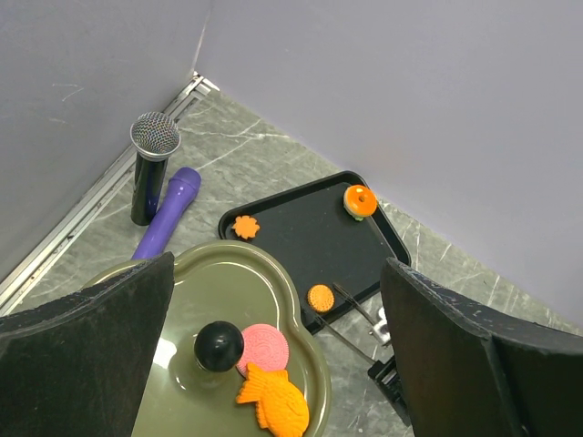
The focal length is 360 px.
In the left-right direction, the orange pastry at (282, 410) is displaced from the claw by 0.1 centimeters right.
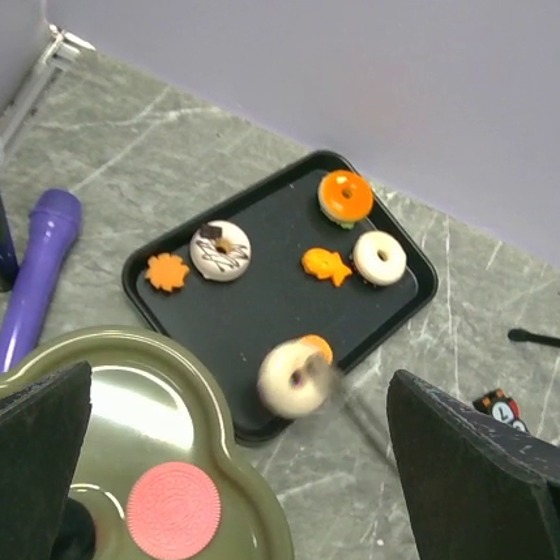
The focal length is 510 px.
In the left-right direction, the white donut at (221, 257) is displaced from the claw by 3.8 centimeters left.
